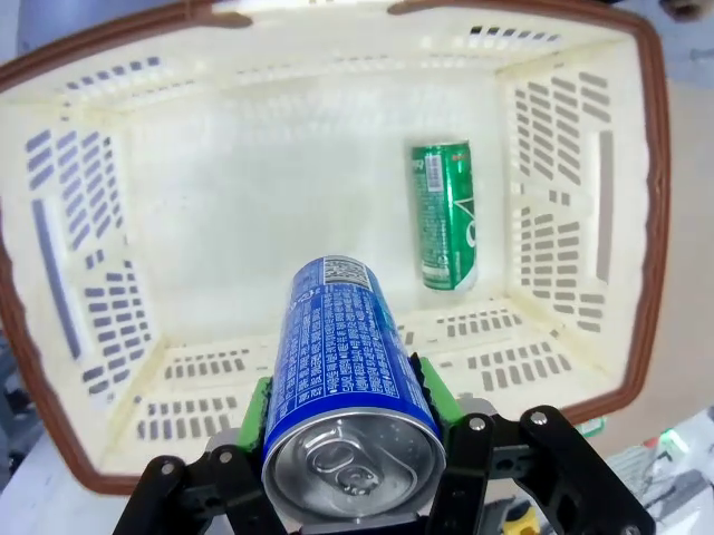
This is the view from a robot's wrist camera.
The blue can seen at (x=336, y=324) lies at roughly 140 mm from the camera.
Of the spot at pixel (x=54, y=112) and the basket seen at (x=96, y=324), the one in front from the camera's view is the spot at pixel (x=54, y=112).
The real-world distance between the blue can seen at (x=336, y=324) and the basket seen at (x=96, y=324) is approximately 213 mm.
The estimated distance from the spot at pixel (x=103, y=261) to the spot at pixel (x=54, y=112) is 122 mm.
Given the spot at pixel (x=103, y=261) and the spot at pixel (x=536, y=426), the farther one from the lens is the spot at pixel (x=103, y=261).
The spot at pixel (x=234, y=365) and the spot at pixel (x=230, y=470) are 252 mm apart.
From where the picture was taken, the spot at pixel (x=230, y=470) is about 94 mm away.
